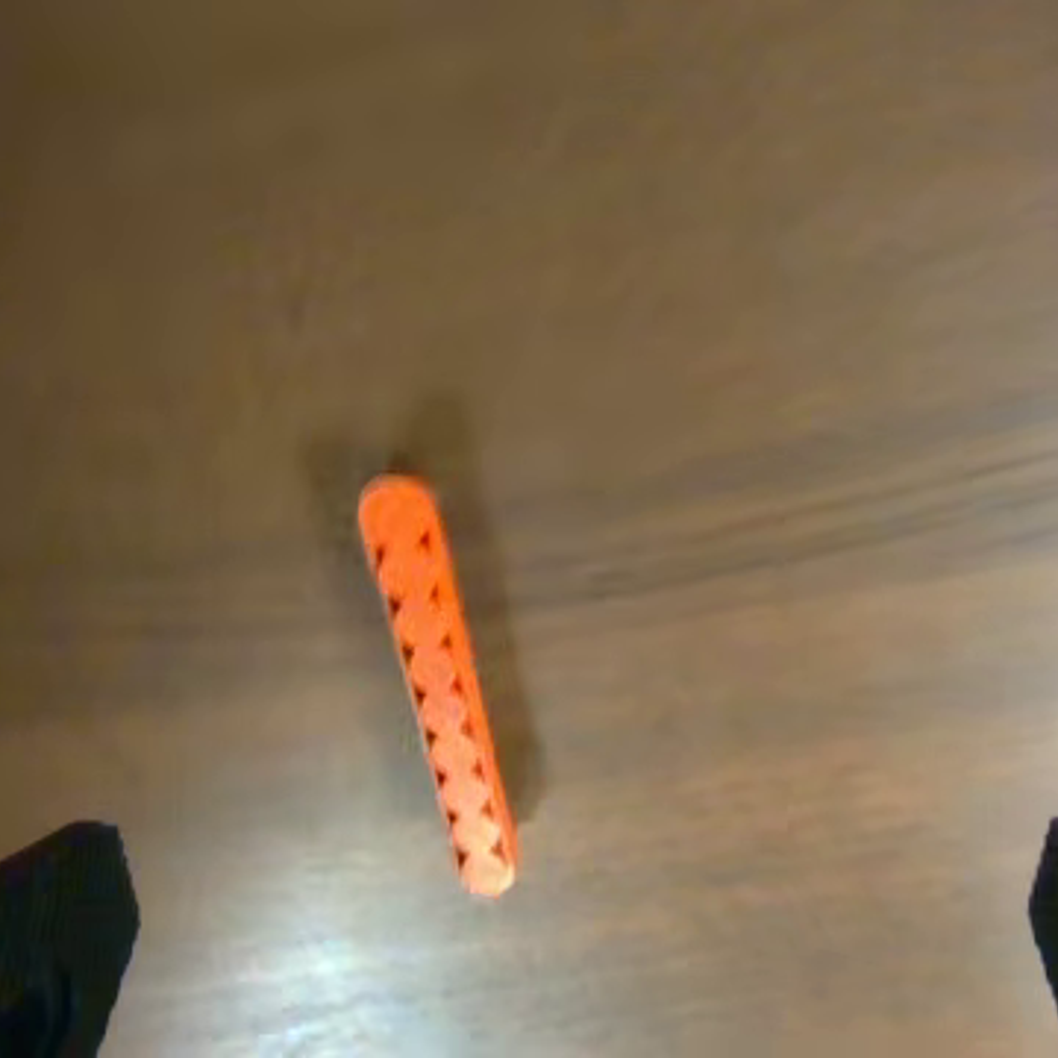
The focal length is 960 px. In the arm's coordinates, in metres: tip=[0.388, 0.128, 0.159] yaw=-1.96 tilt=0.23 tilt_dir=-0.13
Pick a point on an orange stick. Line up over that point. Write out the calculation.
Orange stick: pixel (433, 683)
Spot straight below the gripper: (628, 510)
Error right in the picture ≈ -0.048 m
Error up in the picture ≈ -0.040 m
Picture right, in the arm's axes = (cos(yaw), sin(yaw)) = (cos(-1.96), sin(-1.96)) = (-0.379, -0.925)
Picture up, in the arm's axes = (-sin(yaw), cos(yaw)) = (0.925, -0.379)
Move = error right * picture right + error up * picture up = -0.048 * (-0.379, -0.925) + (-0.040) * (0.925, -0.379) = (-0.019, 0.060) m
New position = tip + move = (0.388, 0.128) + (-0.019, 0.060) = (0.369, 0.188) m
Length of the move = sqrt((-0.019)^2 + 0.060^2) = 0.063 m
Lined up to begin with (within 0.02 m)? 0.063 >= 0.02, so no
